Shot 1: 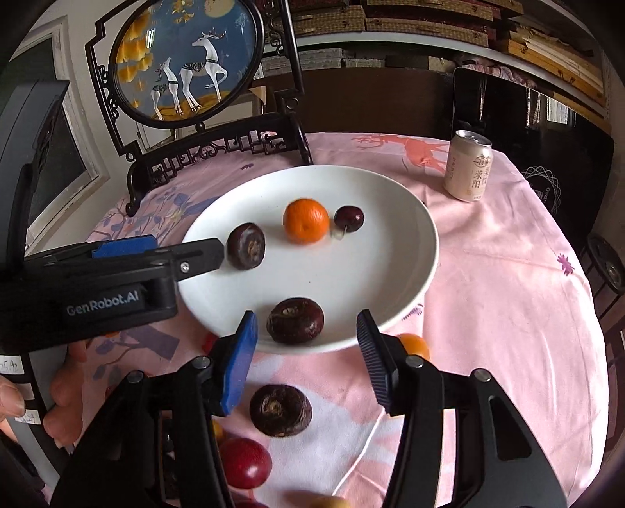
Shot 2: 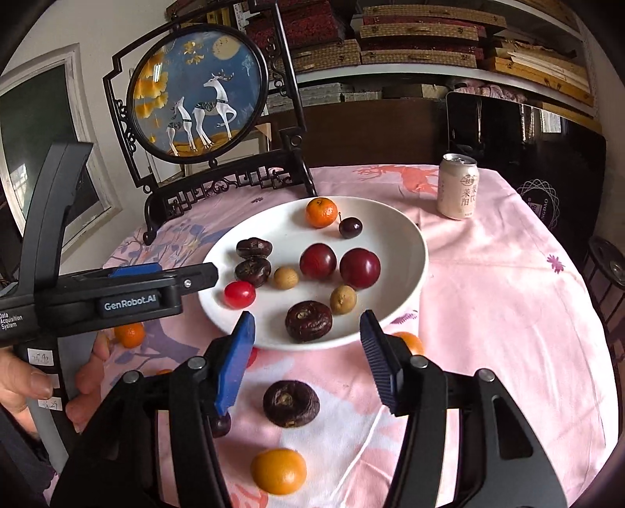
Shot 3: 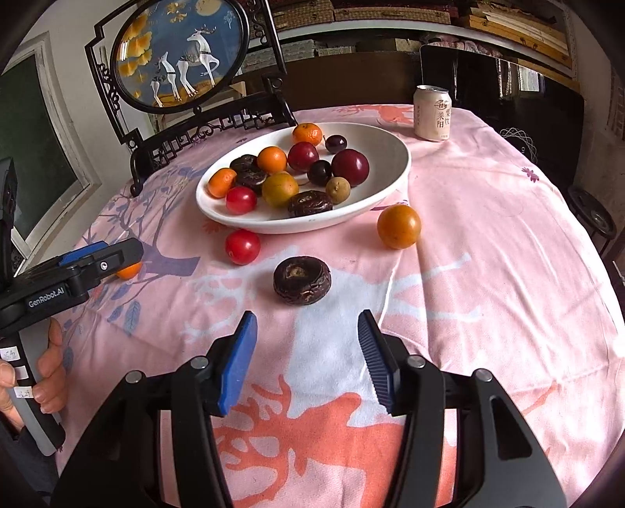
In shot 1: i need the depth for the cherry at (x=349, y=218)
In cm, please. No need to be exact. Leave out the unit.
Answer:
24
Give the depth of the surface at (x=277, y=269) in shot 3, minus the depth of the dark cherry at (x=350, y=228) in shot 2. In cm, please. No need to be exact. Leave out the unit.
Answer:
-12
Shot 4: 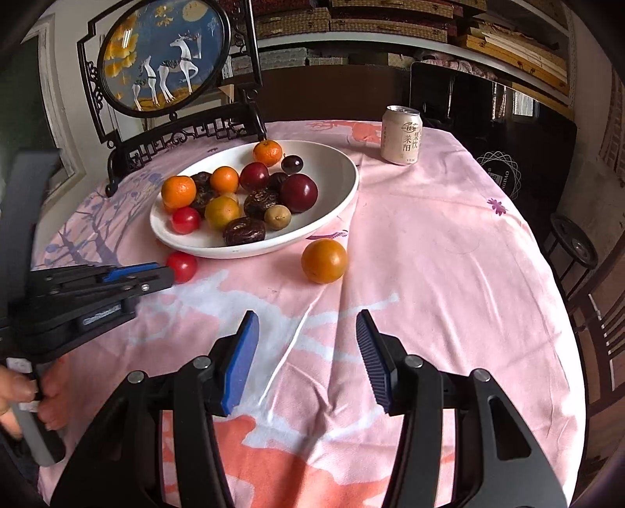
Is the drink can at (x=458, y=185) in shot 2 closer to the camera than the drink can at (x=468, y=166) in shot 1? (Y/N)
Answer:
N
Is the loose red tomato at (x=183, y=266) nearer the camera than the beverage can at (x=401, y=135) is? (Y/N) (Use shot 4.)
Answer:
Y
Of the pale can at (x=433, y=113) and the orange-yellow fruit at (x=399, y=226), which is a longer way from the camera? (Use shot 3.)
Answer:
pale can
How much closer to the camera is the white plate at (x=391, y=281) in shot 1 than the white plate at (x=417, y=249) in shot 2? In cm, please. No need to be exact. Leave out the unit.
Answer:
4
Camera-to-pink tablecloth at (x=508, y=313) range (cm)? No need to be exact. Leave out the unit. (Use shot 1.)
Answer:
16
